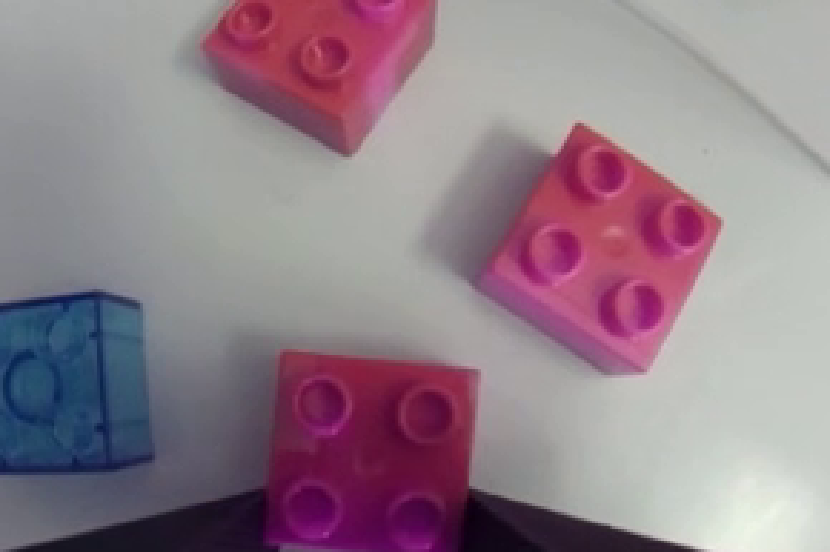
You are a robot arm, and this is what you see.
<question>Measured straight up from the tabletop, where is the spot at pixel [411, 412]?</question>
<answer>2.3 centimeters</answer>
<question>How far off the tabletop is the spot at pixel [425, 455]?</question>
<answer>2.2 centimeters</answer>
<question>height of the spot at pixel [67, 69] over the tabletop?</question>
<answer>0.0 centimeters</answer>
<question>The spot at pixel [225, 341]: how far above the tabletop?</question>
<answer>0.0 centimeters</answer>
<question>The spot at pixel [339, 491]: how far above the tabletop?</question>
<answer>2.3 centimeters</answer>
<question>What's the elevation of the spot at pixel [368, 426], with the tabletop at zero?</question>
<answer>2.3 centimeters</answer>
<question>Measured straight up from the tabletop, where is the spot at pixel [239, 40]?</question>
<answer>2.2 centimeters</answer>
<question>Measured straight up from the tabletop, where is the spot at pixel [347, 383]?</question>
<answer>2.3 centimeters</answer>
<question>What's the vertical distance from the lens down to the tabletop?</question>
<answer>12.0 centimeters</answer>
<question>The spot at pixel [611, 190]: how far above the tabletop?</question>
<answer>2.3 centimeters</answer>
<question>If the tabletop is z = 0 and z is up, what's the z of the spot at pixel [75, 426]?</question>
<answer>1.8 centimeters</answer>
